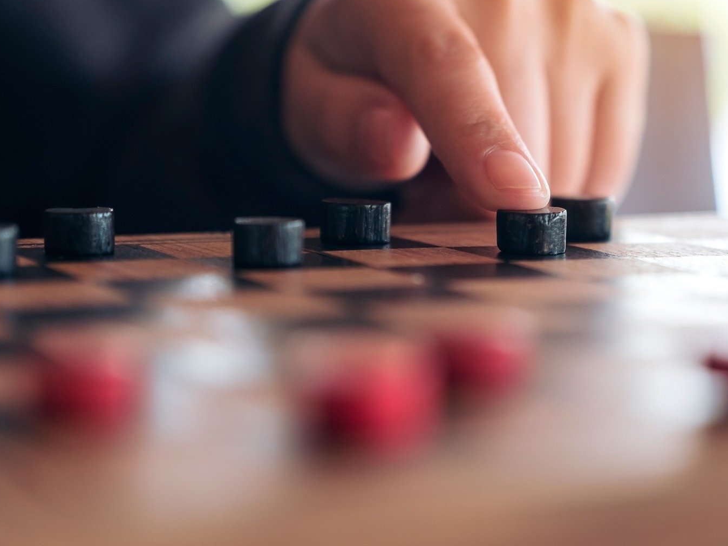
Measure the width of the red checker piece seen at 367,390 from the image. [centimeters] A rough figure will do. Best guess: 2 centimeters.
